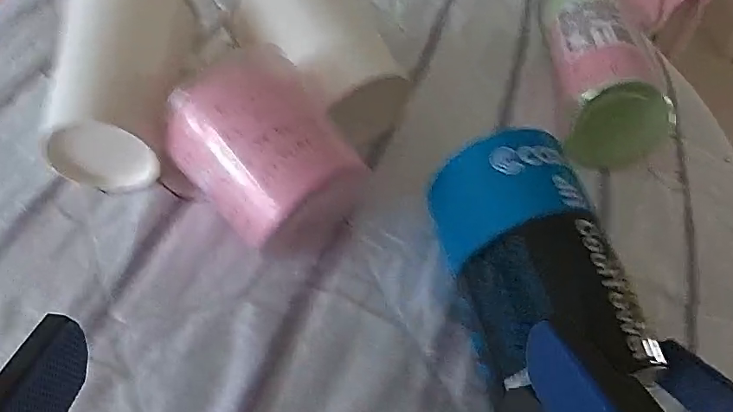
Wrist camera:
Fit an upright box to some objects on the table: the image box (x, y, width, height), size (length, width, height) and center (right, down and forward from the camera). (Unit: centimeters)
pink cup: [167, 48, 202, 200]; [6.7, 5.3, 5.6]; [-4.2, -1.4, 20.7] cm

